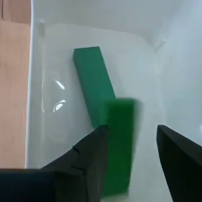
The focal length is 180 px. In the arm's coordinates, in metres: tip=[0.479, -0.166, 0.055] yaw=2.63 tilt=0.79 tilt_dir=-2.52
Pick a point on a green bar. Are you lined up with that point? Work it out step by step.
Green bar: pixel (88, 78)
Spot straight below the gripper: (130, 136)
Gap right in the picture ≈ -0.021 m
Gap up in the picture ≈ 0.057 m
Picture right, in the arm's axes = (cos(yaw), sin(yaw)) = (cos(2.63), sin(2.63)) = (-0.872, 0.490)
Picture up, in the arm's axes = (-sin(yaw), cos(yaw)) = (-0.490, -0.872)
Move = gap right · picture right + gap up · picture up = -0.021 · (-0.872, 0.490) + 0.057 · (-0.490, -0.872) = (-0.010, -0.060) m
Target = tip + move = (0.479, -0.166) + (-0.010, -0.060) = (0.469, -0.226) m
Length of the move = √((-0.010)² + (-0.060)²) = 0.061 m
Lined up (within 0.02 m)? 0.061 ≥ 0.02, so no
